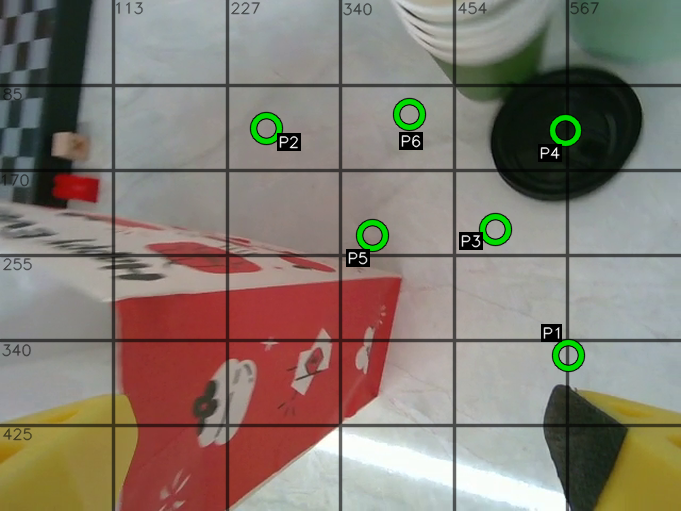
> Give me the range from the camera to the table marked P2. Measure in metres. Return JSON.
{"estimate_m": 0.431}
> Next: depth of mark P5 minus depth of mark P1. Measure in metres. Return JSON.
{"estimate_m": 0.073}
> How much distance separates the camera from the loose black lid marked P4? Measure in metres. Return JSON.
{"estimate_m": 0.290}
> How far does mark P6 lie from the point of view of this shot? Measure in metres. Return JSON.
{"estimate_m": 0.363}
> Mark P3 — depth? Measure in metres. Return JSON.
{"estimate_m": 0.327}
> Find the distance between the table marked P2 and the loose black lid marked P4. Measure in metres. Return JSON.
{"estimate_m": 0.275}
